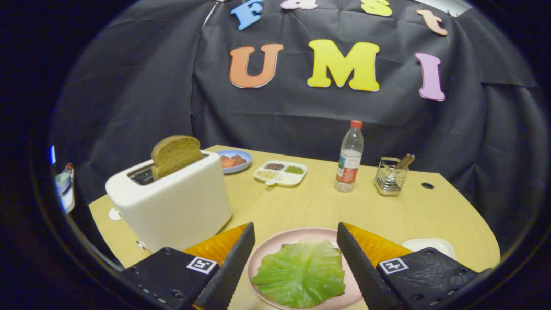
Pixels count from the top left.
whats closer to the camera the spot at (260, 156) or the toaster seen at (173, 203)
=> The toaster seen at (173, 203)
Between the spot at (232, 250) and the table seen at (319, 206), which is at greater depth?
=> The table seen at (319, 206)
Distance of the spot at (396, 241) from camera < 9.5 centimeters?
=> No
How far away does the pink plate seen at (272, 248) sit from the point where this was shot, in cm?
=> 25.1 centimeters
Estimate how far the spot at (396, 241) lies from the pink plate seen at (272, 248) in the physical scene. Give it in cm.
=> 25.1 centimeters
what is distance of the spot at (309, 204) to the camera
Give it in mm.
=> 404 millimeters
